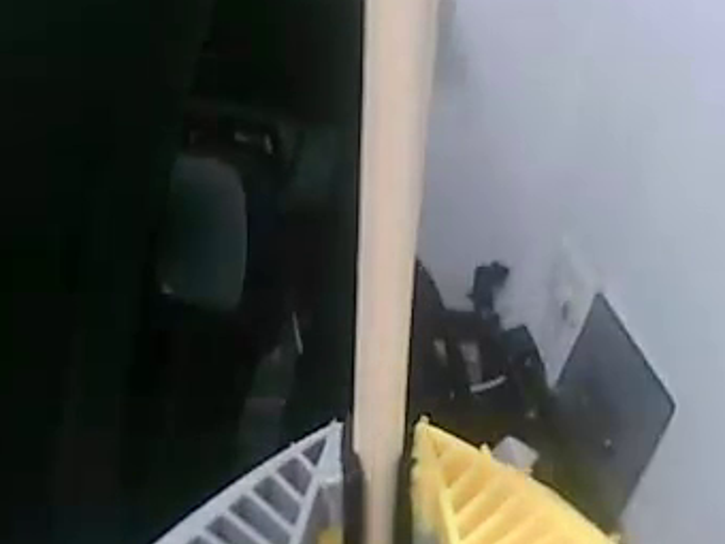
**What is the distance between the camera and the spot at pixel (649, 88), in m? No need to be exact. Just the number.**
1.05

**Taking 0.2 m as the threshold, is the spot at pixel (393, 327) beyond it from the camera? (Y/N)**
N

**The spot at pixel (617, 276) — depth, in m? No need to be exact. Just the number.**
1.09

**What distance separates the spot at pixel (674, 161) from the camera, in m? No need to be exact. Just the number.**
1.00

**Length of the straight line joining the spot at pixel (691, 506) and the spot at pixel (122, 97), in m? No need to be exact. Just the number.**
0.72

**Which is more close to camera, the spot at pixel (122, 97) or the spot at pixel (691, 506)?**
spot at pixel (122, 97)

